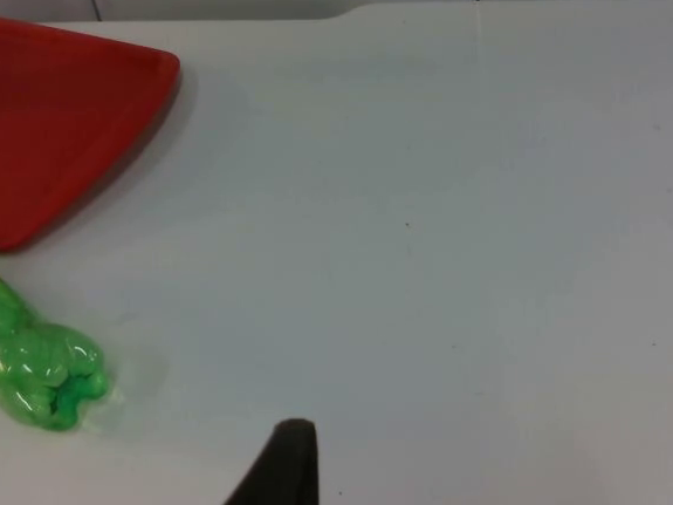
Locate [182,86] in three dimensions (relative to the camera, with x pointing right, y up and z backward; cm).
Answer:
(-14.0, 15.1, -65.9)

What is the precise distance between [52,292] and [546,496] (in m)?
0.35

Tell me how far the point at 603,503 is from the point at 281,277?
0.815ft

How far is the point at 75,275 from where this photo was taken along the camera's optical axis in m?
0.52

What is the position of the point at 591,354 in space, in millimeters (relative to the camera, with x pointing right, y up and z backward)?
(160, -64, -446)

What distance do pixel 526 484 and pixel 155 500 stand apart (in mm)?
207

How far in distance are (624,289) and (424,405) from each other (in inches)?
6.40

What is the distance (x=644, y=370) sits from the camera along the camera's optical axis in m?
0.44

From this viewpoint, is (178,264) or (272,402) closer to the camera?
(272,402)

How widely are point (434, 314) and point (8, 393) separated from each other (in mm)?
263

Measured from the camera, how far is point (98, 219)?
55.2cm

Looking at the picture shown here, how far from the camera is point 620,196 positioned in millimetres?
535

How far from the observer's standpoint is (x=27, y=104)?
0.64m

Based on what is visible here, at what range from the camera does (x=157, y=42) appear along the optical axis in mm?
708

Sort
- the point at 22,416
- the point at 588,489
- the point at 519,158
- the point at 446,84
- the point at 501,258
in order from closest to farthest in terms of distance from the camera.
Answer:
1. the point at 588,489
2. the point at 22,416
3. the point at 501,258
4. the point at 519,158
5. the point at 446,84

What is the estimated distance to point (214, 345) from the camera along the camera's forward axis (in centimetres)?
46.8

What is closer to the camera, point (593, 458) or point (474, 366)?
point (593, 458)

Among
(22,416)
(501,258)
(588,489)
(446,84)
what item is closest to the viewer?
(588,489)

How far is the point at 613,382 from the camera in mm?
432

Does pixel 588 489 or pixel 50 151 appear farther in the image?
pixel 50 151

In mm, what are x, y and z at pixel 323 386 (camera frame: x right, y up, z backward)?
(-8, -83, -442)

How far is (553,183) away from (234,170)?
25.0 centimetres

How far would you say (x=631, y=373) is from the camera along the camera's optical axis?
0.43 metres
